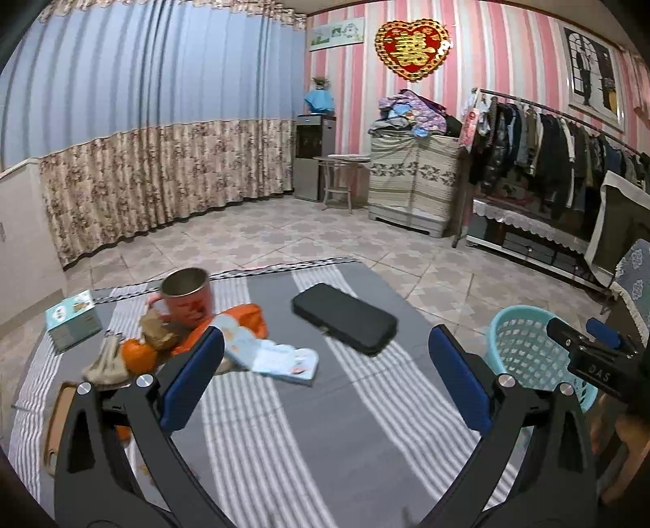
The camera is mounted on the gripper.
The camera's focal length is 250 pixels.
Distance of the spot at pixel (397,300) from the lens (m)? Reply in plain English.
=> The spot at pixel (397,300) is at a depth of 0.424 m.
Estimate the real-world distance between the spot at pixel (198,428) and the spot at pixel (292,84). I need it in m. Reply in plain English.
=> The Euclidean distance from the spot at pixel (198,428) to the spot at pixel (292,84) measures 3.308 m.
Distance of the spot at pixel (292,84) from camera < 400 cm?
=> yes
